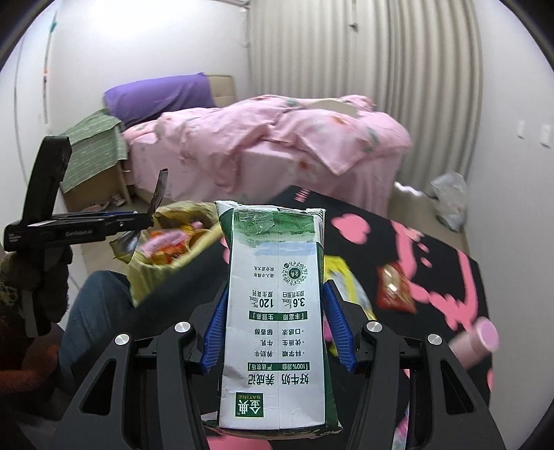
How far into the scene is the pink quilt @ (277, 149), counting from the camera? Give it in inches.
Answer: Roughly 23.5 in from the viewpoint.
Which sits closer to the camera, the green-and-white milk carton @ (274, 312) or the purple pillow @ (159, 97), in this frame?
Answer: The green-and-white milk carton.
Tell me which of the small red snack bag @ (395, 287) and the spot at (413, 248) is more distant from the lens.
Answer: The spot at (413, 248) is farther.
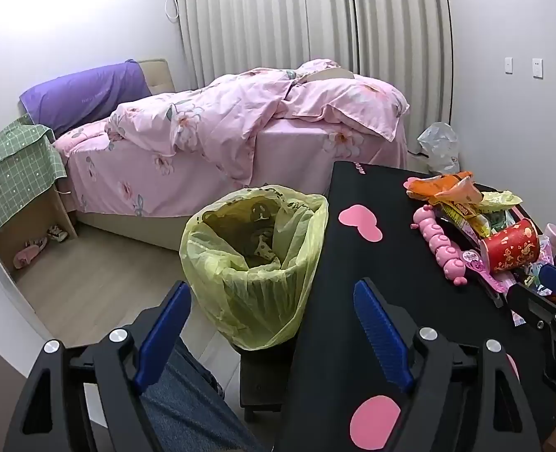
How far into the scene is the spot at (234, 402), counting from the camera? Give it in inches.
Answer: Roughly 23.8 in from the viewpoint.
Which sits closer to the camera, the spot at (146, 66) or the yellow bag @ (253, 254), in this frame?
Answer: The yellow bag @ (253, 254).
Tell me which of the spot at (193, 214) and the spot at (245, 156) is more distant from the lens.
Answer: The spot at (193, 214) is farther.
